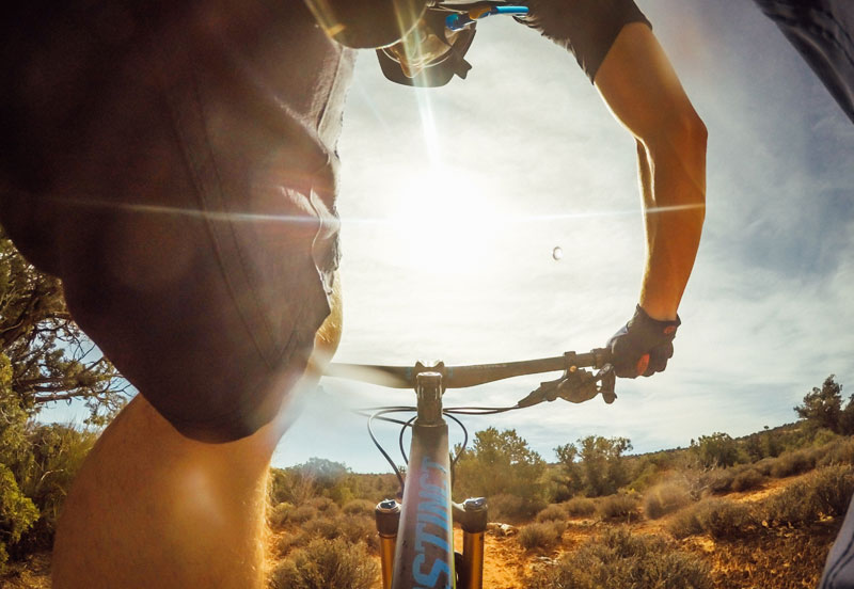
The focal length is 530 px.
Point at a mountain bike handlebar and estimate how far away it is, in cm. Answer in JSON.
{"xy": [469, 371], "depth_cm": 76.4}
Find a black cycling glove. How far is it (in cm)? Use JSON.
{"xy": [643, 346], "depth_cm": 78.4}
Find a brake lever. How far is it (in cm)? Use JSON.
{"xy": [575, 387], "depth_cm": 81.8}
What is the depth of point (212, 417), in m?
0.392
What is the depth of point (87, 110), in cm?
34.0
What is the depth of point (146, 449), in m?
0.588
